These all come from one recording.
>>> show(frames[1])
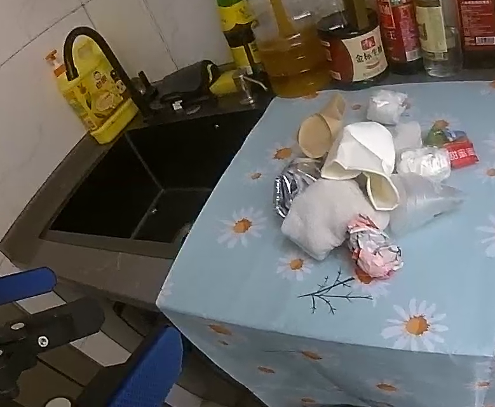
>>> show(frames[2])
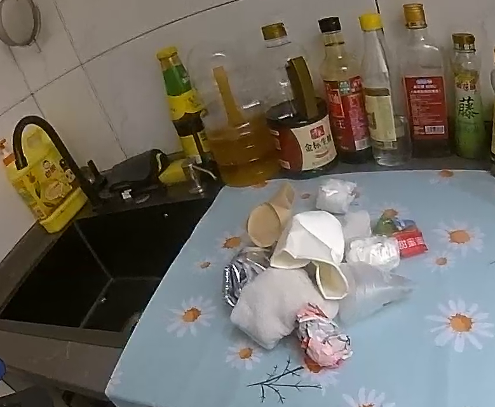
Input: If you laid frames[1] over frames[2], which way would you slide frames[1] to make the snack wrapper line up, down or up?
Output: Down
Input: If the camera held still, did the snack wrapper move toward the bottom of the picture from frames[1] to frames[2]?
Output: Yes
